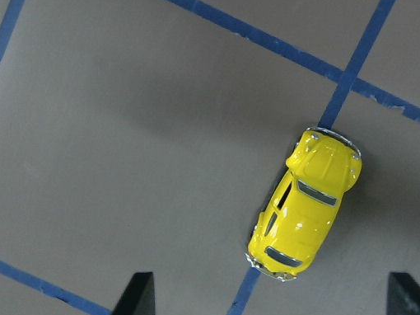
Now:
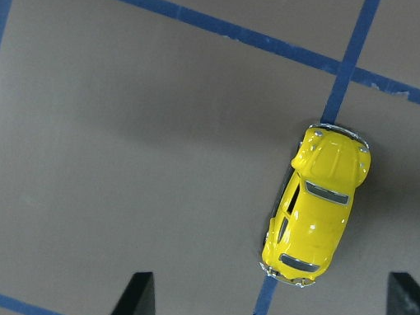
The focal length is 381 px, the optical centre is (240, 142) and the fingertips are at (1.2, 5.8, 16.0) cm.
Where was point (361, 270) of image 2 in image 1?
[341, 271]
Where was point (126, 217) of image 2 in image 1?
[122, 196]
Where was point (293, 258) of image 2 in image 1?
[278, 252]
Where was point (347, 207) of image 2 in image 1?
[334, 209]
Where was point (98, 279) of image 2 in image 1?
[88, 253]
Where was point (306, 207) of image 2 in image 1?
[296, 205]
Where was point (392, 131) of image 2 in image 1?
[384, 142]
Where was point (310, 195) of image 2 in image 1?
[301, 193]
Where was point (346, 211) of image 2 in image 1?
[333, 213]
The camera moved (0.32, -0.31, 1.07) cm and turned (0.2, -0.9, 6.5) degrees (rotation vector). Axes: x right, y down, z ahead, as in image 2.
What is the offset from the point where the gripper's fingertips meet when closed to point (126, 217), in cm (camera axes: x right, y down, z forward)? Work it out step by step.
Same point in image 1: (122, 196)
Lens distortion: small
Without the rotation = (122, 196) rotated by (-0.2, 0.9, -6.5) degrees = (135, 210)
Shift in x = 135 - 126 = 9 px, too small to triangulate
Depth ≈ 27.3 cm
Right of the camera = (x - centre x) × depth / focal length = (126 - 240) × 27.3 / 381 = -8.2 cm
Down from the camera = (y - centre y) × depth / focal length = (217 - 142) × 27.3 / 381 = 5.4 cm
From the fingertips = (right, down, depth) - fingertips = (-8.2, 5.4, 27.3) - (1.2, 5.8, 16.0) = (-9.4, -0.4, 11.3) cm
Is that point where the fingertips would close? no
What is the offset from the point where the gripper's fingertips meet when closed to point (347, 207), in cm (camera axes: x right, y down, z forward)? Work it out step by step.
Same point in image 1: (334, 209)
Lens distortion: small
Without the rotation = (334, 209) rotated by (-0.2, 0.9, -6.5) degrees = (348, 199)
Shift in y = 199 - 207 = -8 px, too small to triangulate
Depth ≈ 23.9 cm
Right of the camera = (x - centre x) × depth / focal length = (347 - 240) × 23.9 / 381 = 6.7 cm
Down from the camera = (y - centre y) × depth / focal length = (207 - 142) × 23.9 / 381 = 4.1 cm
From the fingertips = (right, down, depth) - fingertips = (6.7, 4.1, 23.9) - (1.2, 5.8, 16.0) = (5.5, -1.7, 7.9) cm
Is that point where the fingertips would close? no
